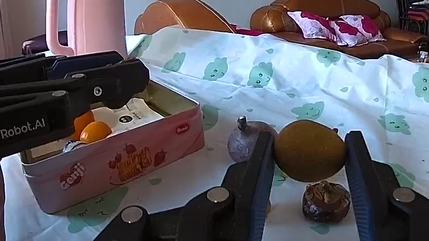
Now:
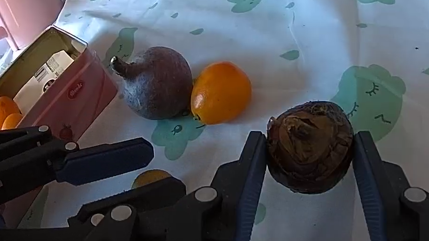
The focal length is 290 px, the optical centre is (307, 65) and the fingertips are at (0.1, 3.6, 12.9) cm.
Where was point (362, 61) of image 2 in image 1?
[390, 161]
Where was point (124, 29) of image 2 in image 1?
[206, 105]
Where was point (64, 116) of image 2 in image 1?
[164, 144]
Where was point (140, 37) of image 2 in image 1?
[223, 115]
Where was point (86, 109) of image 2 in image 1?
[181, 146]
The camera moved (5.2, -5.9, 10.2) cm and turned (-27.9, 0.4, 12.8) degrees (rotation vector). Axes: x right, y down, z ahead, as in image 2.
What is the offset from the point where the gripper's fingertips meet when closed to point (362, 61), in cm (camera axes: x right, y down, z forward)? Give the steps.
In image 1: (390, 161)
Lens distortion: too large to triangulate
Estimated depth ≈ 18.5 cm
Right of the camera = (x - centre x) · depth / focal length = (362 - 307) · 18.5 / 290 = 3.5 cm
Down from the camera = (y - centre y) · depth / focal length = (61 - 65) · 18.5 / 290 = -0.3 cm
Offset = (right, down, depth) - fingertips = (3.5, -0.3, 18.5) - (0.1, 3.6, 12.9) = (3.4, -3.9, 5.6) cm
Between the fingers? no
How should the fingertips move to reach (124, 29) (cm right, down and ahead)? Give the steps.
In image 1: (206, 105)
Lens distortion: too large to triangulate
Estimated depth ≈ 26.4 cm
Right of the camera ≈ -19.7 cm
Down from the camera ≈ -3.9 cm
Offset = (right, down, depth) - fingertips = (-19.7, -3.9, 26.4) - (0.1, 3.6, 12.9) = (-19.8, -7.5, 13.5) cm
Between the fingers? no
